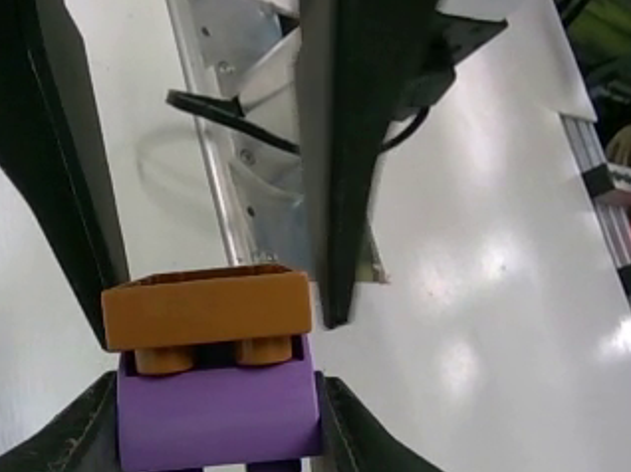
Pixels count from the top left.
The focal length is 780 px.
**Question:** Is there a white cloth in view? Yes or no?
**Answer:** no

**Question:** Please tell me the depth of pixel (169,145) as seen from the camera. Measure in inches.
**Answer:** It's about 16.9in away.

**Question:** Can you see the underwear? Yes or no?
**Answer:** no

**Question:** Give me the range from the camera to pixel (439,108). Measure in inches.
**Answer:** 26.0in, roughly.

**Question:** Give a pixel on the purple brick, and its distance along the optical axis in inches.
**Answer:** (217,417), 4.7in

